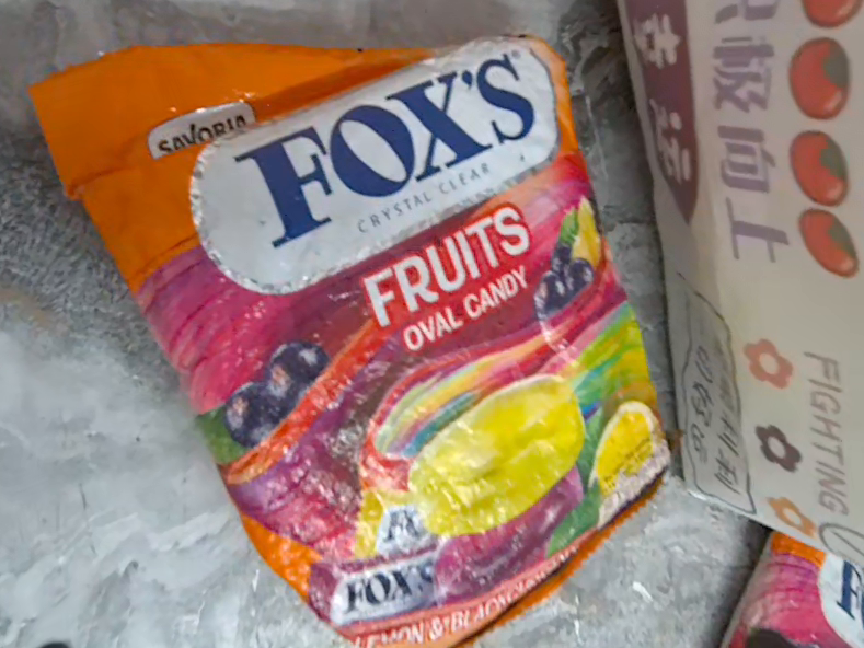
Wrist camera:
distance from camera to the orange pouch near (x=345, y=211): 16 centimetres
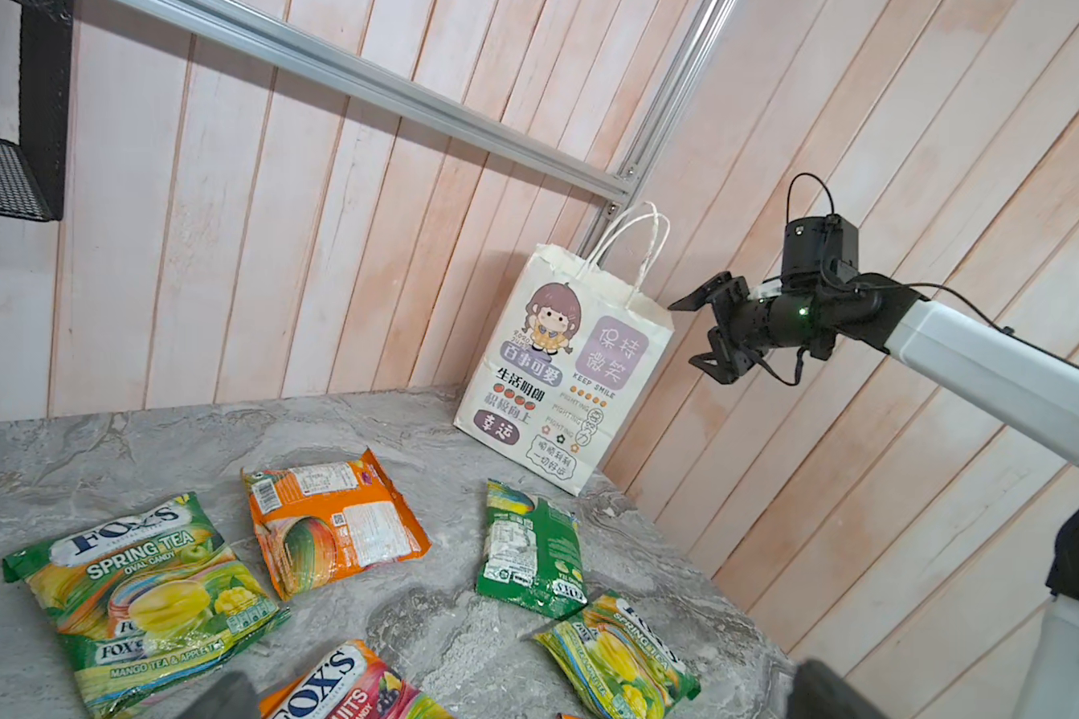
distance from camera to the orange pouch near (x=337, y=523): 52 centimetres
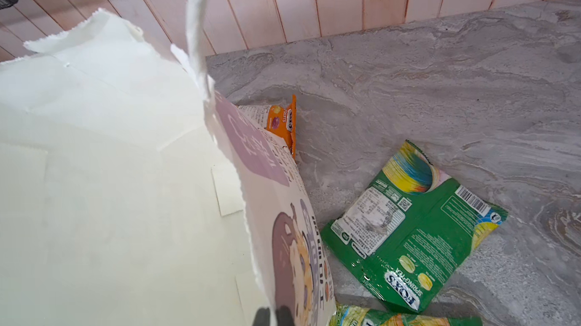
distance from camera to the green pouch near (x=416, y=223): 33 centimetres
